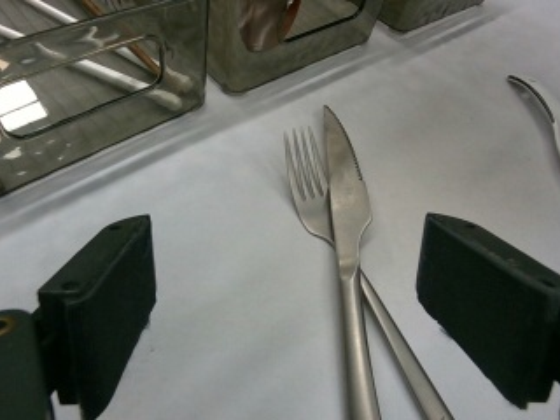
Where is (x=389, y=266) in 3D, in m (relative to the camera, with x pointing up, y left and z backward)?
(-0.030, -0.058, -0.206)

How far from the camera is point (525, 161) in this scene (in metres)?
0.28

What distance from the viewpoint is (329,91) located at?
28.2 cm

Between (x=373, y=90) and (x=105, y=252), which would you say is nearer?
(x=105, y=252)

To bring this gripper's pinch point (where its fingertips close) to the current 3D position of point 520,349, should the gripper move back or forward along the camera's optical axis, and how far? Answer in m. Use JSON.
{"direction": "back", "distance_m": 0.040}

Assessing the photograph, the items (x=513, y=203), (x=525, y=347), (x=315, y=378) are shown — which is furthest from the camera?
(x=513, y=203)

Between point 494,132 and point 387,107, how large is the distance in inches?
3.20

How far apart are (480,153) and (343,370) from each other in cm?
18.6

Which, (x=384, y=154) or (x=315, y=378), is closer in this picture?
(x=315, y=378)

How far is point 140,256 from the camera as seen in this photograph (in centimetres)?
8.6

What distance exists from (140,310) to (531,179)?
0.895 feet

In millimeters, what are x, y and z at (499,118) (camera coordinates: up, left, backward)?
(70, -168, -300)

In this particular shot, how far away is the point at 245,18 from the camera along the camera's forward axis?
0.700 feet

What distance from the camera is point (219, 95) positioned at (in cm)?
25.8

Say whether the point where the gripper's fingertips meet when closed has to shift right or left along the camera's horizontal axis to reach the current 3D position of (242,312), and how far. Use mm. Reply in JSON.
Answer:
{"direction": "left", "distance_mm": 20}

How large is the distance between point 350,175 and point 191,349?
5.33 inches

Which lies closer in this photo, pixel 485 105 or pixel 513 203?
pixel 513 203

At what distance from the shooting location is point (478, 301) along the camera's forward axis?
0.08 meters

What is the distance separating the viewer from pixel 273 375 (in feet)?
0.54

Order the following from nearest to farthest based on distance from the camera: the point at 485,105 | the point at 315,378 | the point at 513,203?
the point at 315,378
the point at 513,203
the point at 485,105

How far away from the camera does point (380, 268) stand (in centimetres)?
20.4

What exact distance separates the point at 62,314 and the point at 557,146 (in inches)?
12.78

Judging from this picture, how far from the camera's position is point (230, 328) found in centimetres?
17.1

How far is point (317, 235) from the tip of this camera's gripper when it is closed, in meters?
0.10

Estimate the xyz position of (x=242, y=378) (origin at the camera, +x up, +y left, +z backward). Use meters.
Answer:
(-0.072, 0.016, -0.160)

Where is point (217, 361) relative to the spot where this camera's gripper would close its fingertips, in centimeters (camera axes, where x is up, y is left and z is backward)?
(-5.8, 3.0, -4.9)

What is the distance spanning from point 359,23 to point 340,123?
0.10 metres
